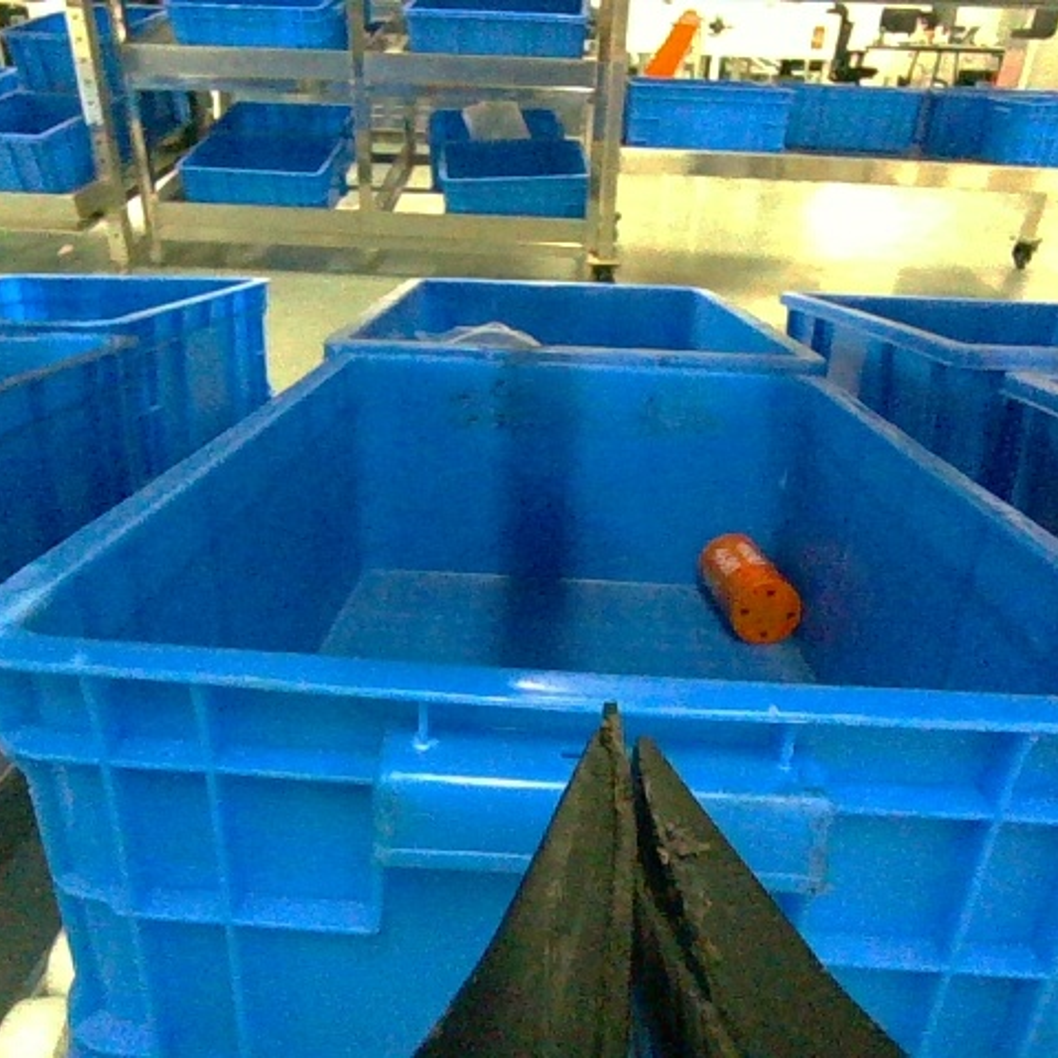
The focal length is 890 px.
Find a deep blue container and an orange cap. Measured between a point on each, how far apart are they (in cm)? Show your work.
Deep blue container: pixel (294, 695), depth ≈ 20.4 cm
Orange cap: pixel (759, 605), depth ≈ 55.3 cm
Difference in the image plane ≈ 20.4 cm
Depth difference = 55.3 − 20.4 = 34.9 cm
Total distance = √(difference in the image plane² + depth difference²) = √(20.4² + 34.9²) = 40.4 cm
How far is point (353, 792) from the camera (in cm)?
21.5
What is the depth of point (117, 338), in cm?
61.9
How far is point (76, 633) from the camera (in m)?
0.251
